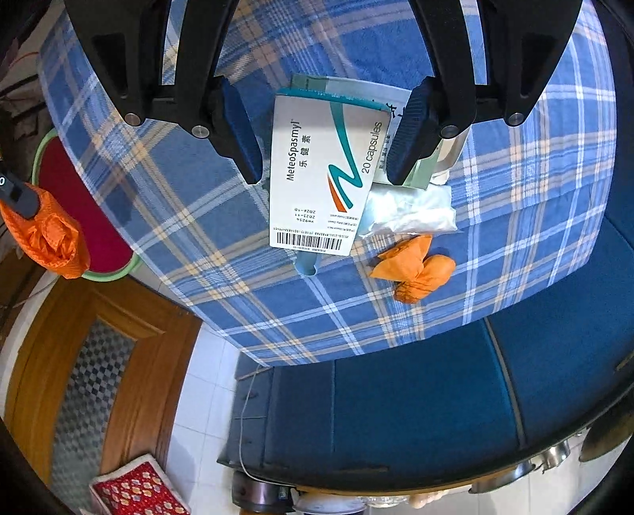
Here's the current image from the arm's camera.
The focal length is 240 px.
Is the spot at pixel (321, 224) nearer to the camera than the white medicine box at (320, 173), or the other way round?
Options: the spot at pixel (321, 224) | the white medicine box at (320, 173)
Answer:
the white medicine box at (320, 173)
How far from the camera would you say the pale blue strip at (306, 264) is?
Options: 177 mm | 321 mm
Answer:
177 mm
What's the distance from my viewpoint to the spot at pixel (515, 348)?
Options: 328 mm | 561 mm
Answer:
328 mm
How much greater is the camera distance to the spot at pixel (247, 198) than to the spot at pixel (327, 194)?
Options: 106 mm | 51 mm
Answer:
51 mm
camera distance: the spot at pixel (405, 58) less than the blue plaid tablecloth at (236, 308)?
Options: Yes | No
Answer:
Yes
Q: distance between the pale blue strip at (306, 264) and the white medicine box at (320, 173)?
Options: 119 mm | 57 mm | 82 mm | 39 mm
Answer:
82 mm
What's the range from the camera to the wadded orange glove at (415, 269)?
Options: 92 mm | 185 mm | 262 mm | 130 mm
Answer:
185 mm
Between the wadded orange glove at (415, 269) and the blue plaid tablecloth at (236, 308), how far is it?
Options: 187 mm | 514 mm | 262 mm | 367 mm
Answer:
187 mm
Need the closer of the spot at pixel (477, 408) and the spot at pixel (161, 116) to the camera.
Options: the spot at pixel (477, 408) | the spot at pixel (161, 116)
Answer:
the spot at pixel (161, 116)
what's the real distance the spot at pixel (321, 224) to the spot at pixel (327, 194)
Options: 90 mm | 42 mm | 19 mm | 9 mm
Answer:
19 mm
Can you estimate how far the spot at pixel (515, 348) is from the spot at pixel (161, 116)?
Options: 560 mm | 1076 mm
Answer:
560 mm
